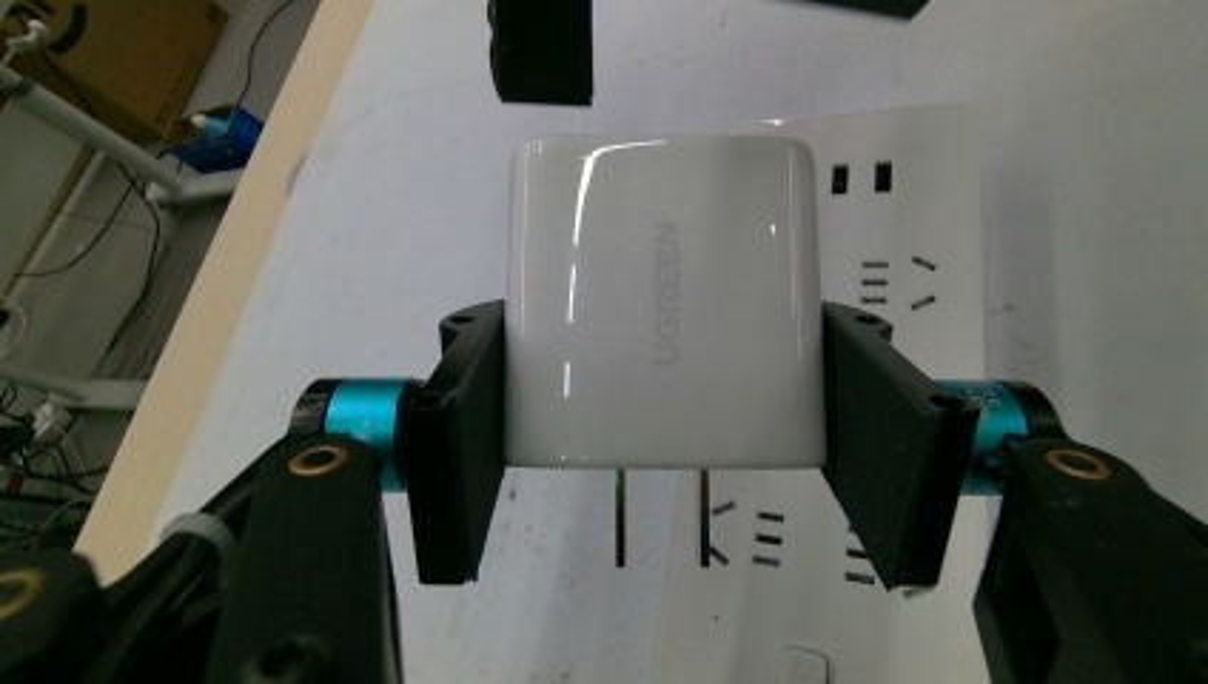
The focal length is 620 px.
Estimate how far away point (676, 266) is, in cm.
8.0
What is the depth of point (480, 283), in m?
0.30
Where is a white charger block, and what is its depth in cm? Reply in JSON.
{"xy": [665, 306], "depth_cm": 7.9}
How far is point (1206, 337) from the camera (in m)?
0.18
